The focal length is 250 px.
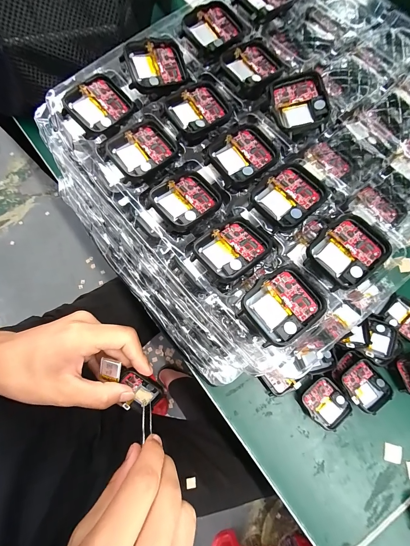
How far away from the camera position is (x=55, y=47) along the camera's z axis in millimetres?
282

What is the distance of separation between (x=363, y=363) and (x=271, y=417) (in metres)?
0.10

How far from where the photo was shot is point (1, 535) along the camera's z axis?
182mm

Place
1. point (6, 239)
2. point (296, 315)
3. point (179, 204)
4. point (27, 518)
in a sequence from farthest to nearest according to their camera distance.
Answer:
point (6, 239) → point (27, 518) → point (179, 204) → point (296, 315)

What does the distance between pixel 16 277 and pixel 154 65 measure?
106.7cm

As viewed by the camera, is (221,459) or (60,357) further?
(221,459)

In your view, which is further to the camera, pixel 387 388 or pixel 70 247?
pixel 70 247

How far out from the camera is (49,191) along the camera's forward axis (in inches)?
42.32

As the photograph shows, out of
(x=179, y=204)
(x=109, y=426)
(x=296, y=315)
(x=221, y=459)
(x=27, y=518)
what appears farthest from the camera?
(x=221, y=459)

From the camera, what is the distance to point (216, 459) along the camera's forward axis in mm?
424

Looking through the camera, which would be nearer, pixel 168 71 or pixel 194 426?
pixel 168 71

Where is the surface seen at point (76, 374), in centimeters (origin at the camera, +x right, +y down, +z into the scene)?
(-11.0, 8.8, 20.1)

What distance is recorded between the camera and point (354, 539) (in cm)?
21.7

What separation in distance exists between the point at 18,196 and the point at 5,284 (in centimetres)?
38.1

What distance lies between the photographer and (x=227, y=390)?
24.9cm

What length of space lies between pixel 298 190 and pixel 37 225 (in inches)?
46.03

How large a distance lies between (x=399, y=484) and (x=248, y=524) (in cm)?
87.3

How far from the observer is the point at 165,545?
0.12 m

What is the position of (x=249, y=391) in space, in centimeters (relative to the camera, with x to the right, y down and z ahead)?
(4.5, 12.3, 25.0)

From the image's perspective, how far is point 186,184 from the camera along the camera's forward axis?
182 mm

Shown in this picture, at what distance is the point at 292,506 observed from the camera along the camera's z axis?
22.2cm

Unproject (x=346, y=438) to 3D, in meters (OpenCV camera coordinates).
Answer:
(0.137, 0.162, 0.239)

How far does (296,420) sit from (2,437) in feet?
0.95
